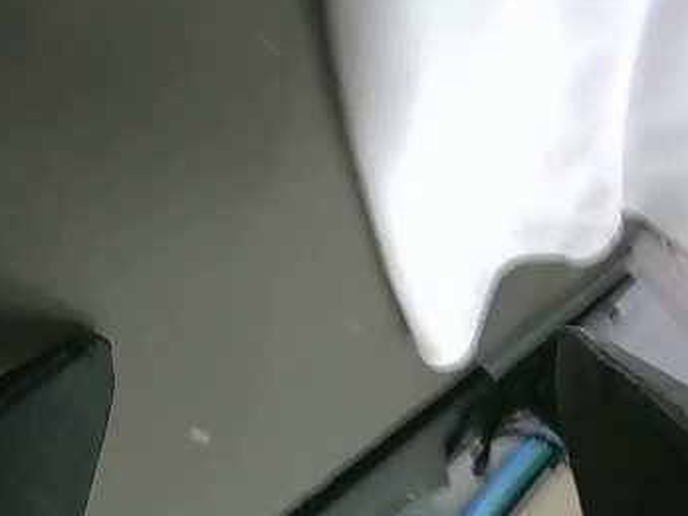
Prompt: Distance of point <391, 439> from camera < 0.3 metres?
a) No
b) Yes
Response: a) No

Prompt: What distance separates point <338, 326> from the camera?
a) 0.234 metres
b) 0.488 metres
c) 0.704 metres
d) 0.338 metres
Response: a) 0.234 metres

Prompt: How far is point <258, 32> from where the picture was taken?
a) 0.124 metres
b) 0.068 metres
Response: a) 0.124 metres

